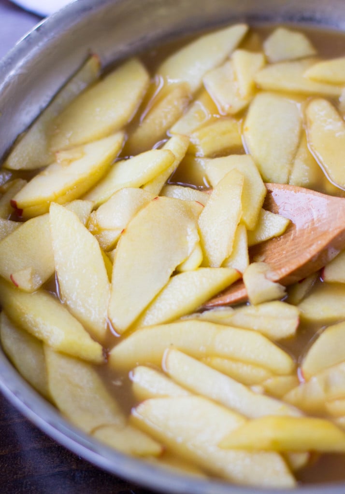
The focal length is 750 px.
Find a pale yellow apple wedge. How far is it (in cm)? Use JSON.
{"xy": [199, 346], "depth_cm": 28.7}
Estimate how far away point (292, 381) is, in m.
0.281
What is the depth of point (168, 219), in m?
0.309
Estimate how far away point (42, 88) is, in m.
0.375
